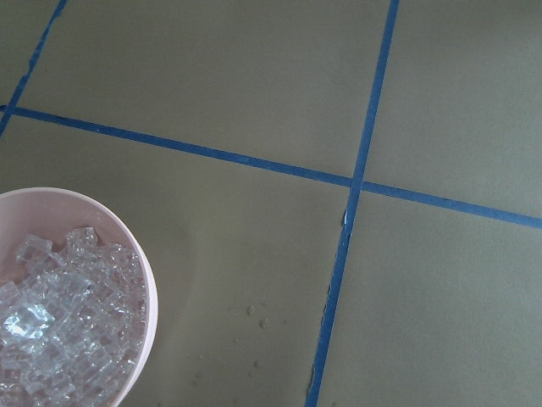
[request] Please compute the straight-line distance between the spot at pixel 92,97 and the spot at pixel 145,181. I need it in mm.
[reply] They're about 126 mm apart.
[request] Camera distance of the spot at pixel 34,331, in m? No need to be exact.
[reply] Looks like 0.32 m.
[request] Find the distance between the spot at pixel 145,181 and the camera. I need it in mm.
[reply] It's about 417 mm away.
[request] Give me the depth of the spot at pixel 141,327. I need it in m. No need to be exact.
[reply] That's 0.34 m.
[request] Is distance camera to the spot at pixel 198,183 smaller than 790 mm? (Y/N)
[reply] Y
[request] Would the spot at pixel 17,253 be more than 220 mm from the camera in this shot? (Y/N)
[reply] Y
